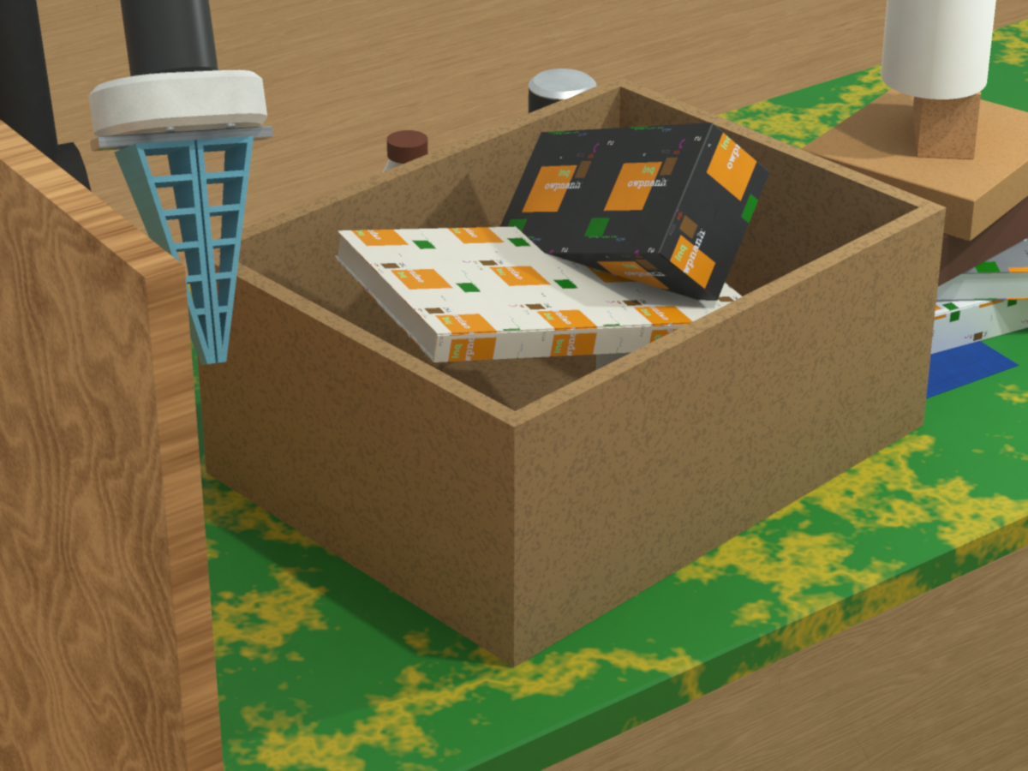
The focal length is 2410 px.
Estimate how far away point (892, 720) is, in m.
2.728
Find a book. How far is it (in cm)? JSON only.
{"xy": [508, 295], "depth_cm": 152.2}
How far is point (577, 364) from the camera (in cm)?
175.6
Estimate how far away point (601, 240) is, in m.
1.564
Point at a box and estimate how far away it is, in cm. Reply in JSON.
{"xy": [641, 203], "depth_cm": 155.5}
